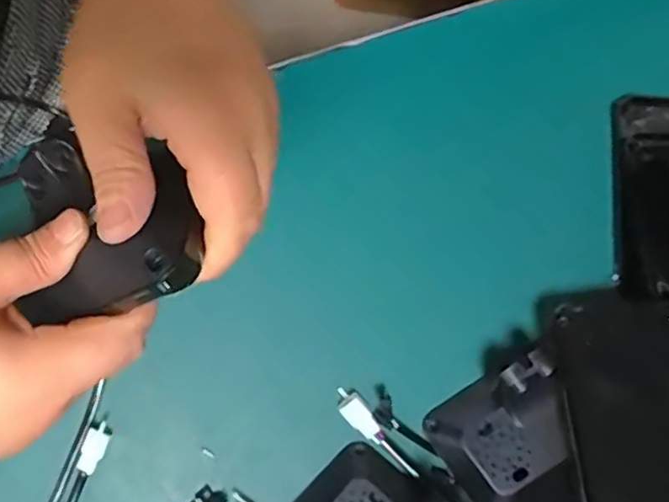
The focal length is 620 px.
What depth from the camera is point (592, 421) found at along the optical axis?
20.21 inches

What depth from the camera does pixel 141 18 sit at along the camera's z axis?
0.218 meters

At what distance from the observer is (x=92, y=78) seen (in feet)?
0.716

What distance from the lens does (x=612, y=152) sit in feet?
1.815

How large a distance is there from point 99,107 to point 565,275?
0.416m

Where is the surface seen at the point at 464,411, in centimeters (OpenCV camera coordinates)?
(8.7, 11.5, 50.0)

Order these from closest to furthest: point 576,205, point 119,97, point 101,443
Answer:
point 119,97
point 101,443
point 576,205

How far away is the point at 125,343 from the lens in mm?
230

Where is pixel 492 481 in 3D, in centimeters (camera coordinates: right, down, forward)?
(10.2, 15.9, 48.7)

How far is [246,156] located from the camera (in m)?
0.227

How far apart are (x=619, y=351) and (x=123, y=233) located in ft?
1.331

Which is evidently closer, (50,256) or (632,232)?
(50,256)

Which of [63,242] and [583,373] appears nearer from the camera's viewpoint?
[63,242]

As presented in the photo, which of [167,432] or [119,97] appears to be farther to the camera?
[167,432]

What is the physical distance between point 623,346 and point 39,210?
0.418 m

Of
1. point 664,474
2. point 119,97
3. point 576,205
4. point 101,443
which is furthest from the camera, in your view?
point 576,205

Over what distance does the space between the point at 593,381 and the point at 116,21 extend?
1.418ft

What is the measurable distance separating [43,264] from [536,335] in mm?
400

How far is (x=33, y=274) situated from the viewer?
0.225 m

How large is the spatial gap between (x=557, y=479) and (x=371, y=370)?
14.2cm

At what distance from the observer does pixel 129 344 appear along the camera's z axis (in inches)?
9.12

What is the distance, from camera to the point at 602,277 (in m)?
0.534

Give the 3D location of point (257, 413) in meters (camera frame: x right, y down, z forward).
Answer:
(-0.063, 0.125, 0.492)
